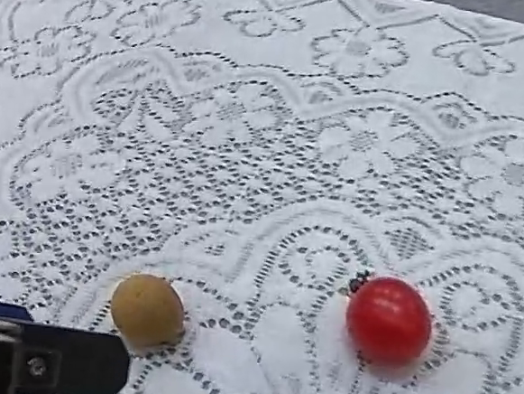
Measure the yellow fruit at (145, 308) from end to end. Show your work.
Real size ≈ 2.8 cm
Edge pixels: (137, 273), (155, 346)
Apparent size = sqrt((155 - 137)^2 + (346 - 273)^2) = 75 px
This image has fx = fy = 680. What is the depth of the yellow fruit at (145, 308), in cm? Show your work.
Distance = focal length * real size / apparent size = 680 * 2.8 / 75 = 25.4 cm
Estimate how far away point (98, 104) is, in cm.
35.3
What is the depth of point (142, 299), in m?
0.242
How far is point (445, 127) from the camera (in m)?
0.352
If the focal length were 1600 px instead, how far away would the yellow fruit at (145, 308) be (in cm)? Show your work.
Distance = focal length * real size / apparent size = 1600 * 2.8 / 75 = 59.7 cm
